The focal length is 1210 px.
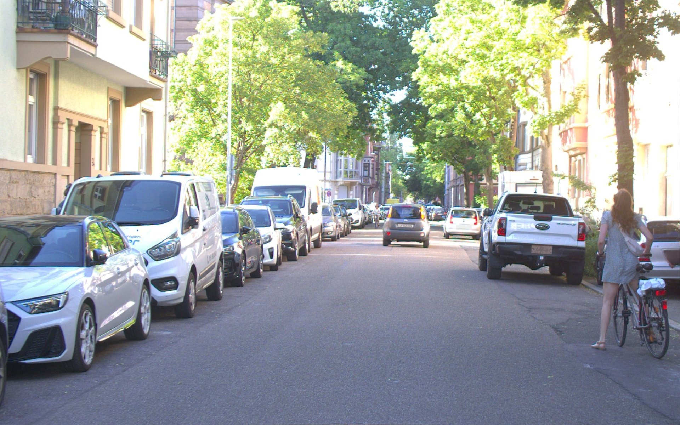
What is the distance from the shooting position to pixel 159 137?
3502 cm

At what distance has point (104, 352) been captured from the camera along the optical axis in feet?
37.9

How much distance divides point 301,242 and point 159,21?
6.76m

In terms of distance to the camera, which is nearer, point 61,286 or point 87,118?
point 61,286

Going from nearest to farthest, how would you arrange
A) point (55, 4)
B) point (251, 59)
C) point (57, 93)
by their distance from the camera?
point (55, 4)
point (57, 93)
point (251, 59)

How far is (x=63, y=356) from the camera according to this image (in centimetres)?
1056

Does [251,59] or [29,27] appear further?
[251,59]

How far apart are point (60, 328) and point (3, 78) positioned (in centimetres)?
1201

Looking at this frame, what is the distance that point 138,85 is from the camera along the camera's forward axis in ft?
103

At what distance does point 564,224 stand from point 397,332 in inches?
402

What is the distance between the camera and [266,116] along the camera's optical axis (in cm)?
5356

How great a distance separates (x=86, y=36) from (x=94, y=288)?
12911 mm

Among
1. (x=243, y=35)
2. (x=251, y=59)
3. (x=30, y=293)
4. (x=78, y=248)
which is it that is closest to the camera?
(x=30, y=293)

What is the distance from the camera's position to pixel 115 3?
997 inches

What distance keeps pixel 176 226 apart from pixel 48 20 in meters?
8.91

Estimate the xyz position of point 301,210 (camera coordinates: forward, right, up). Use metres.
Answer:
(31.88, -0.96, -0.06)

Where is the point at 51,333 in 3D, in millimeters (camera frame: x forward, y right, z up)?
(10457, -2464, -1073)

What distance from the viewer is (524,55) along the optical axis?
3899 cm

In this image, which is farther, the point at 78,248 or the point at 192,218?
the point at 192,218

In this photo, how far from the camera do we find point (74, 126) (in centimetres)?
2582

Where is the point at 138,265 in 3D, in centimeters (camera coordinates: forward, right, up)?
(1309, -215, -61)

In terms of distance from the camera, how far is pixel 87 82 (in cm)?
2649

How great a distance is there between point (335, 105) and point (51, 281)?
45028 mm
